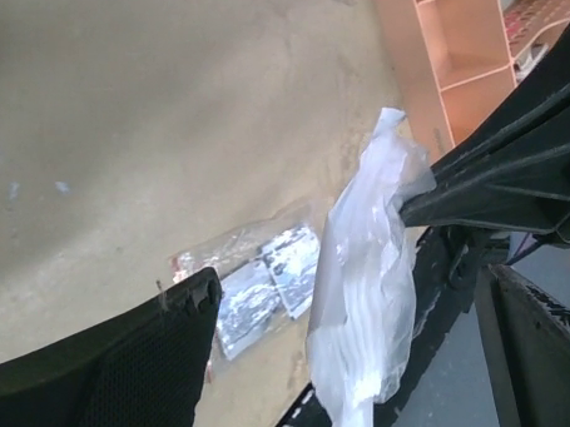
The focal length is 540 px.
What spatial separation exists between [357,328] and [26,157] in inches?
7.79

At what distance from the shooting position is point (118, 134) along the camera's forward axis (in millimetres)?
319

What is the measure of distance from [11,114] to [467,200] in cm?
22.0

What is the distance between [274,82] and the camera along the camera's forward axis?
39.4cm

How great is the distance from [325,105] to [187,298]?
0.322 m

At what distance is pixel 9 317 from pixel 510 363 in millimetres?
246

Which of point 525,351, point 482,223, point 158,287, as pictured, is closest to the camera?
point 525,351

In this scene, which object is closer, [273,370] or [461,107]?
[273,370]

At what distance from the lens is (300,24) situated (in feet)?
1.336

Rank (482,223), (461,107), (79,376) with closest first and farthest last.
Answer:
(79,376) → (482,223) → (461,107)

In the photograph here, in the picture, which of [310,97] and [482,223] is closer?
[482,223]

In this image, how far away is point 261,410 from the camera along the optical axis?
0.404 metres

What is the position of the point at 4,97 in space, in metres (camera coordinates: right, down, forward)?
(-0.131, -0.056, 0.281)

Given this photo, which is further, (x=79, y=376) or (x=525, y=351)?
(x=525, y=351)

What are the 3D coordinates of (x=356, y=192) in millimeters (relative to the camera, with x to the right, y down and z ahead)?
(26, -8, 189)

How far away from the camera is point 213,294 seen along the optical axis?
0.496 feet

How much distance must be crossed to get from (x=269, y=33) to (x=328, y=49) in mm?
62

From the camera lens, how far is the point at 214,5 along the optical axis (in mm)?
356

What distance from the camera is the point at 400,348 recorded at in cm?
18.9

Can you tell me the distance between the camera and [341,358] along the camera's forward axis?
0.175m

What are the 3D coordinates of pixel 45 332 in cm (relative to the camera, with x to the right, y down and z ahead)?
(-11.8, 6.0, 30.1)

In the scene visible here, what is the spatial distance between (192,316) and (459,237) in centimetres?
48.1

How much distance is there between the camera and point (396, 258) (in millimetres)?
186
